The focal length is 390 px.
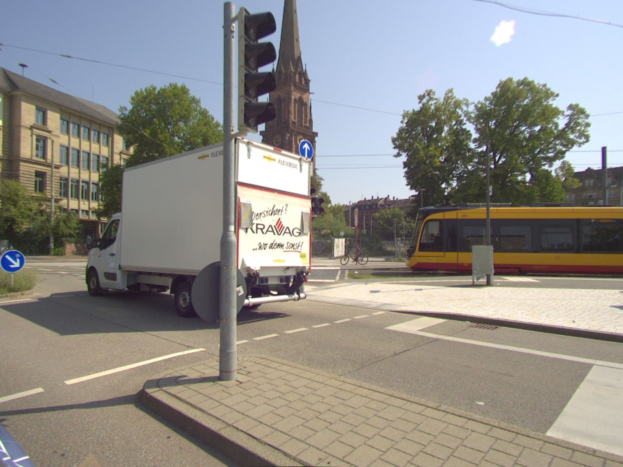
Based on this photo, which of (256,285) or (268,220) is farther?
(256,285)

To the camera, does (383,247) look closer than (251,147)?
No

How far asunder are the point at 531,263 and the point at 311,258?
50.2 feet

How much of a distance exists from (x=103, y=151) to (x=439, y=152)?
49.8 metres

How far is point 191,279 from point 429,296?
6447 millimetres

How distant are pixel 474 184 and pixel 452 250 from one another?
33.9m

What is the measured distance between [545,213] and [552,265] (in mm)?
2392

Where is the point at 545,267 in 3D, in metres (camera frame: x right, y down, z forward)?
(10.90, 1.57, 18.57)

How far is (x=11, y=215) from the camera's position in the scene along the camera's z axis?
128ft

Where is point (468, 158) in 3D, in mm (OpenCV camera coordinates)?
(20959, -9729, 52664)

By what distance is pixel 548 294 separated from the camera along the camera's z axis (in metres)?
10.8

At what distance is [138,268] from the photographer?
8556 mm

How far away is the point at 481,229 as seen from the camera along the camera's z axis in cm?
2118

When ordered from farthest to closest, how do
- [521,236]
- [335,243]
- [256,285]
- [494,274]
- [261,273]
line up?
[521,236] > [494,274] > [335,243] > [256,285] > [261,273]

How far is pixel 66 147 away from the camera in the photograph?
5361cm

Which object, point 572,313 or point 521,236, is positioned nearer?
point 572,313

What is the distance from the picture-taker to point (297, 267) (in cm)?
680

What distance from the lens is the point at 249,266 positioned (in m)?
6.36

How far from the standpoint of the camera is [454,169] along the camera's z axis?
163 feet

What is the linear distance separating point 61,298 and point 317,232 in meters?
7.31

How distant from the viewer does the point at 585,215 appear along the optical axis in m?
18.5

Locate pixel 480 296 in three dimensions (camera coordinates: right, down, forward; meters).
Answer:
(4.40, 1.60, 10.33)

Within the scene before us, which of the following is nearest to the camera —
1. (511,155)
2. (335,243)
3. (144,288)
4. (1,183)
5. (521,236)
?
(335,243)
